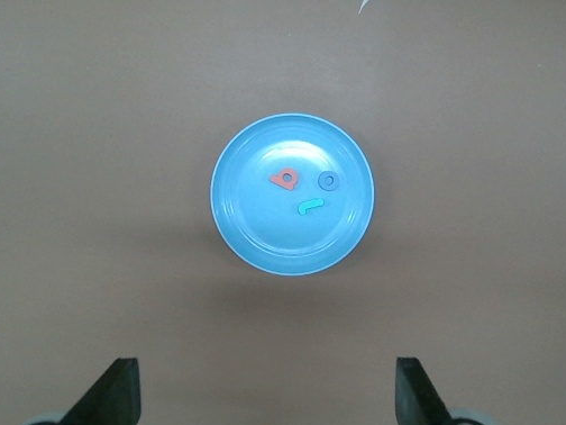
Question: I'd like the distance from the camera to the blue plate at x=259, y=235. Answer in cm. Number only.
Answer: 54.8

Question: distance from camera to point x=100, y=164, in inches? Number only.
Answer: 21.6

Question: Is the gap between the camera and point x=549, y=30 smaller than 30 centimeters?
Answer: Nope.

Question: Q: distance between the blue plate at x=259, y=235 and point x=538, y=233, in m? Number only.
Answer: 0.359

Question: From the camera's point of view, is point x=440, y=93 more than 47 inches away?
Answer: Nope.

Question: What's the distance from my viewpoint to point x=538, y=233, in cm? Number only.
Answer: 55.0

